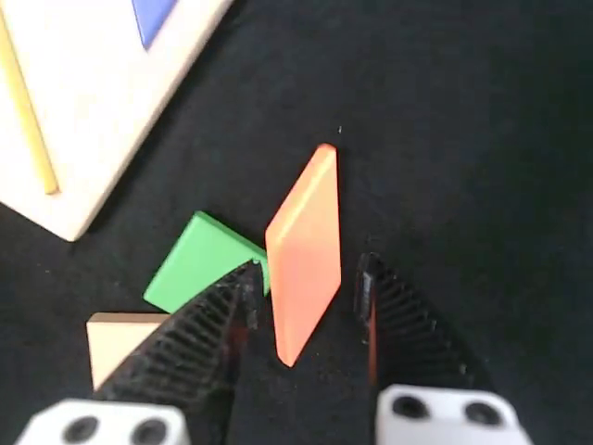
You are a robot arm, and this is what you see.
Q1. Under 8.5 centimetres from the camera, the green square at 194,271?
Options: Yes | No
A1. No

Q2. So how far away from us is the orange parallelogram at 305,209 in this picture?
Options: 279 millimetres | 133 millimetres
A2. 133 millimetres

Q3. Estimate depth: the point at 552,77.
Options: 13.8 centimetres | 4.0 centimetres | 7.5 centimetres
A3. 13.8 centimetres

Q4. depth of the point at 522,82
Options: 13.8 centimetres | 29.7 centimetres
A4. 13.8 centimetres

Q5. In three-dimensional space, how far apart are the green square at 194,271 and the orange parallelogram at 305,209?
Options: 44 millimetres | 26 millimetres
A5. 44 millimetres

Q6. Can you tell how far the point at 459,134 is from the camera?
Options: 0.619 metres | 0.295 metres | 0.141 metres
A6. 0.141 metres

